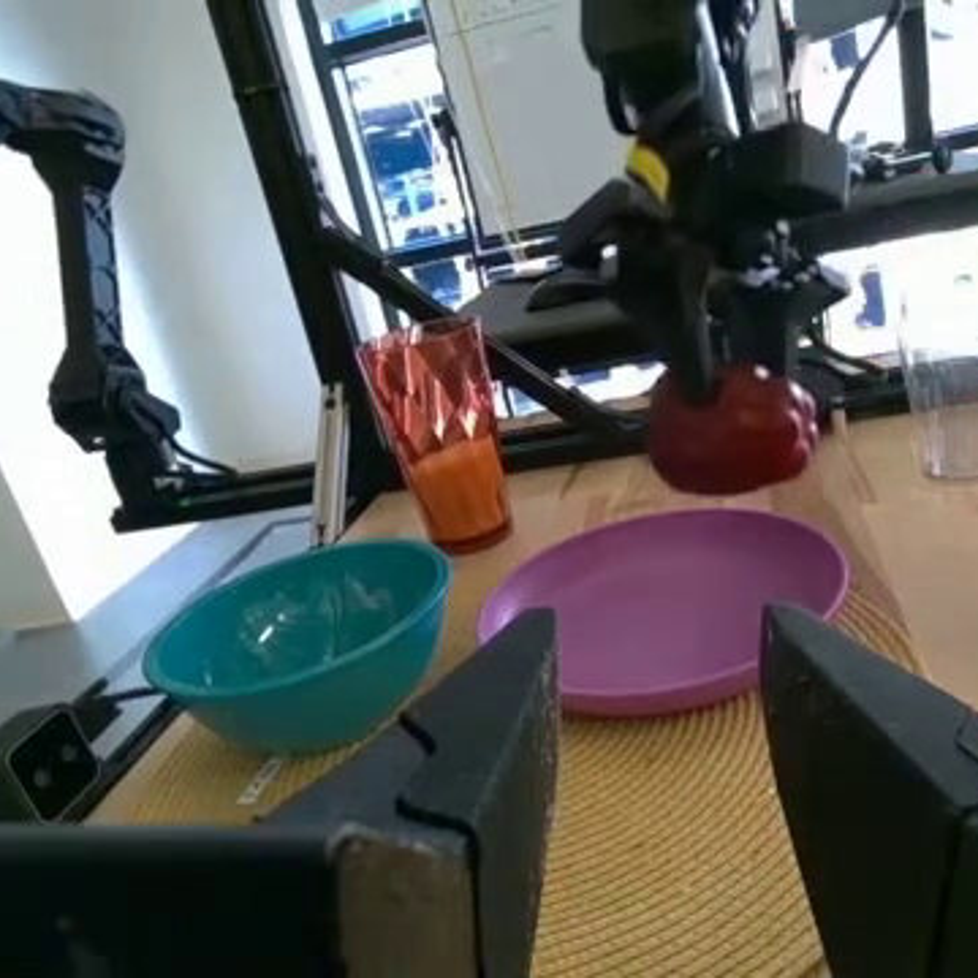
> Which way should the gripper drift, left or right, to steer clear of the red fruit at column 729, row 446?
left
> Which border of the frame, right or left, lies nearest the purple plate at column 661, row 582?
right
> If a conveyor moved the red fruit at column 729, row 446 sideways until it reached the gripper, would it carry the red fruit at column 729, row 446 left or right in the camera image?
left
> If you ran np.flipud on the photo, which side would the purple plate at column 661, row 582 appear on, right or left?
right
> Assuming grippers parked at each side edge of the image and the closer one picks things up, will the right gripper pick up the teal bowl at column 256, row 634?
no
